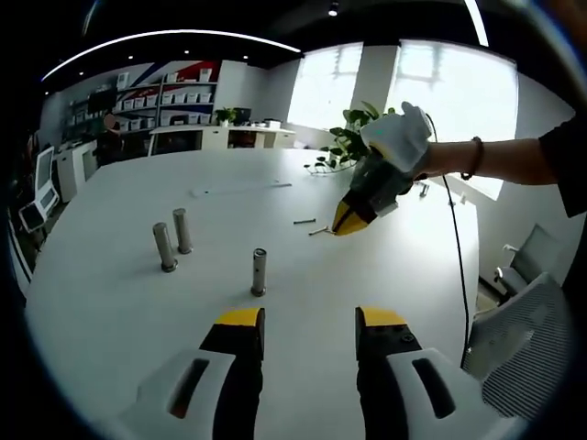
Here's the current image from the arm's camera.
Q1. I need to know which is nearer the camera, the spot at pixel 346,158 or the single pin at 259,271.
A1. the single pin at 259,271

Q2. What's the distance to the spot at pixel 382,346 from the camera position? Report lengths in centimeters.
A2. 6.8 centimeters

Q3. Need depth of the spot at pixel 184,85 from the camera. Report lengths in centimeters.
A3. 329.6 centimeters

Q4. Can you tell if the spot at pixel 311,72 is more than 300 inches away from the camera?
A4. no

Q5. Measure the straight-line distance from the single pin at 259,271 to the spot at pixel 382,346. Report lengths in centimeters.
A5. 15.1 centimeters

